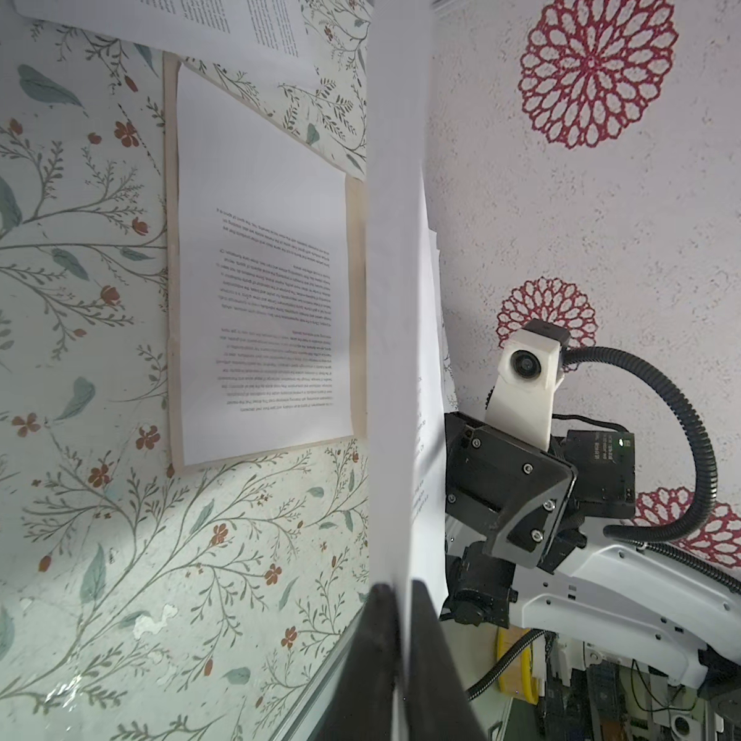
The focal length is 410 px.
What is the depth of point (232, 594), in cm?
34.1
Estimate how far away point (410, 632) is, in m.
0.075
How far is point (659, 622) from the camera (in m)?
0.429
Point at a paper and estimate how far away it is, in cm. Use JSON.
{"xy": [263, 220], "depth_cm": 39.7}
